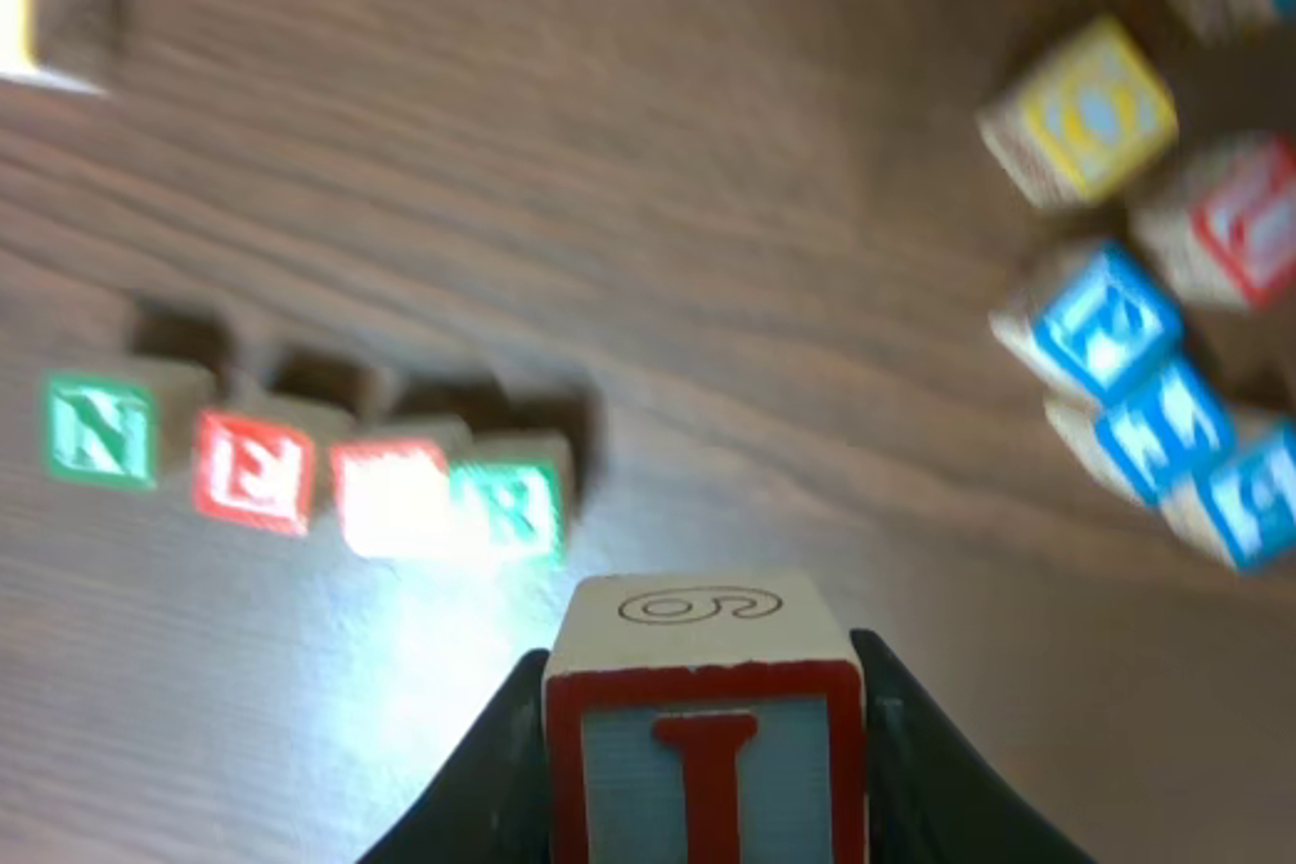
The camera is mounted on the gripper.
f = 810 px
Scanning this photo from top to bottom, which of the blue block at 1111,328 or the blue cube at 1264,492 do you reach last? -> the blue cube
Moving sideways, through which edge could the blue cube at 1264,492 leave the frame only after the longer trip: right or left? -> left
